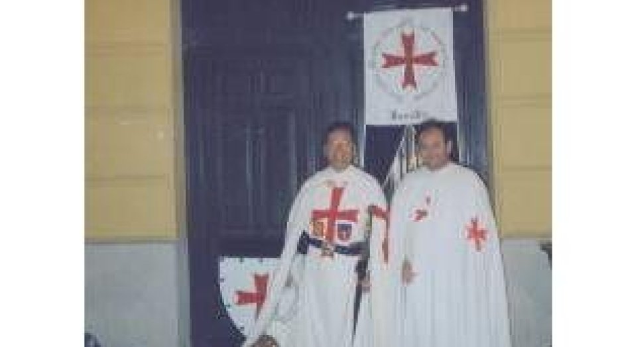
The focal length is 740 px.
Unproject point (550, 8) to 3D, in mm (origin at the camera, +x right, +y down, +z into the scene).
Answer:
(1554, -1060, 4758)

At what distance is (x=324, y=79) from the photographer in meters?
5.22

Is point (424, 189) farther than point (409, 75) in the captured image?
No

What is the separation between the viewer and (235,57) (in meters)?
5.27

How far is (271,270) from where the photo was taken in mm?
5137

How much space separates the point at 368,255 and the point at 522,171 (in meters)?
1.29

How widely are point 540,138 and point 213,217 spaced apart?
7.61 feet

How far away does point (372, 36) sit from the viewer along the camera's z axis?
16.7 feet

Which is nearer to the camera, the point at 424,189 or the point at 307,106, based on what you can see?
the point at 424,189

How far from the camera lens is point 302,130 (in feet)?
17.2

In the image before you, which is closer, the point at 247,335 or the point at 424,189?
the point at 424,189

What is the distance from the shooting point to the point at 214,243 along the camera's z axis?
5329 millimetres

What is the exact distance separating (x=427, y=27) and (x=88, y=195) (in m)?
2.58

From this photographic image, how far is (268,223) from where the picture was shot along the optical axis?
5295 mm

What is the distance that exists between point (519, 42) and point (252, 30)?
5.99ft

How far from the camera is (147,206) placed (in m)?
5.05

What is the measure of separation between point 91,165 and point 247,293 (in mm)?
1386

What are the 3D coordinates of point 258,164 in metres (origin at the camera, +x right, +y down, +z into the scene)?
(-0.36, -0.06, 5.29)

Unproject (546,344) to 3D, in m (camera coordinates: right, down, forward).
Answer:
(1.52, 1.10, 4.70)

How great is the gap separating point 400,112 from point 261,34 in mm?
1142

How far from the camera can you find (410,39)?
16.4ft
